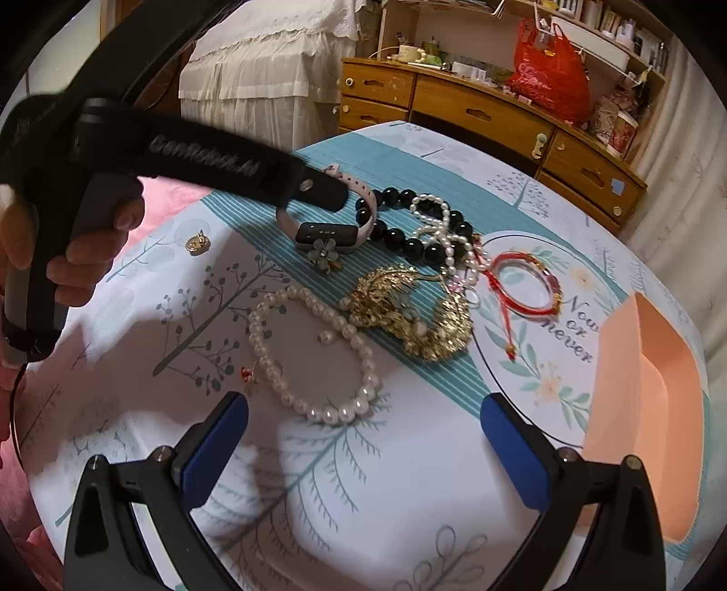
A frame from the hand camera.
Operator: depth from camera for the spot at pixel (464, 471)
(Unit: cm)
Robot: 11.3
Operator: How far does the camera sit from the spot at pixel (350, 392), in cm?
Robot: 13.4
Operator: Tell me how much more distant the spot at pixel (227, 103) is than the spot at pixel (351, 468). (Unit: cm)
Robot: 97.7
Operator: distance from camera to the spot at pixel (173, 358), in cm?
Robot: 13.3
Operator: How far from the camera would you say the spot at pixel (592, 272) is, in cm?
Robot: 21.3
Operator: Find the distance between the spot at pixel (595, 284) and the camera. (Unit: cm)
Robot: 20.2
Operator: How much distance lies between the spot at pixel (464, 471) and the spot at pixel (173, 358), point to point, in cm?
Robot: 16.8
